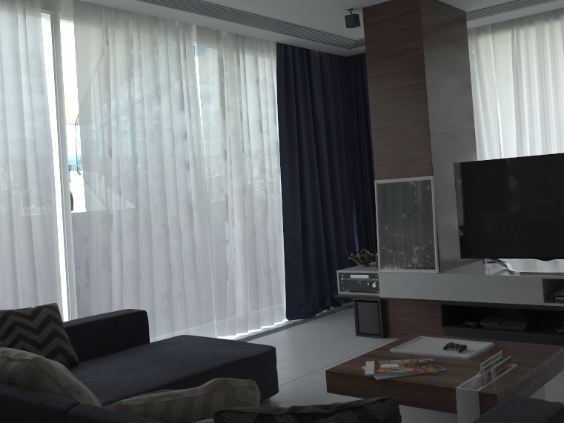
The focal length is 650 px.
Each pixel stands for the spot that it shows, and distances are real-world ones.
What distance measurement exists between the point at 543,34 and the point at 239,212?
3056 millimetres

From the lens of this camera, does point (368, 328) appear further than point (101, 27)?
Yes

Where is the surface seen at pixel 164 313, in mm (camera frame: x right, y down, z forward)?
(-875, 758, 4957)

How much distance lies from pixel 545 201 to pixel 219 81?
2.71m

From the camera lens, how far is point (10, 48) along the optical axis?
4.13 m

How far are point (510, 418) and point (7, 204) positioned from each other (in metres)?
3.35

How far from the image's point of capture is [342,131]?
6.71 m

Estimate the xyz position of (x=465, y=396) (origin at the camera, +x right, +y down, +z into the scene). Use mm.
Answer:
(704, 710, 2535)

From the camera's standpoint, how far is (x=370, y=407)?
4.60 feet

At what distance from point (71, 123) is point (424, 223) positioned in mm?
2623

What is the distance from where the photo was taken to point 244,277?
558 cm

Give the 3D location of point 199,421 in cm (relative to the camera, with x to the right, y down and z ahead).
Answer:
(-20, 51, 165)

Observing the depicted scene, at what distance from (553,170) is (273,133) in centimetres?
255

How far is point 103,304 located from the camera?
455 cm

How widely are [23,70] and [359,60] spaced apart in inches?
140

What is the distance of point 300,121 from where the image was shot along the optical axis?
20.4ft

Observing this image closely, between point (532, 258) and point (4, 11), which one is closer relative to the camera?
point (4, 11)

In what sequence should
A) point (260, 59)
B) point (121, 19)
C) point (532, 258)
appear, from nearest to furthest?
point (532, 258)
point (121, 19)
point (260, 59)

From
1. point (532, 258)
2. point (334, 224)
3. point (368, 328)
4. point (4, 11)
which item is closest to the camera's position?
point (4, 11)

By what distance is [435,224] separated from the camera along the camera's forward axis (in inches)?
184

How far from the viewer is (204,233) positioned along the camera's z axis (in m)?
5.27

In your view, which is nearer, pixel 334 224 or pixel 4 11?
pixel 4 11

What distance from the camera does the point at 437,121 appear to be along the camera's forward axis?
15.7 feet
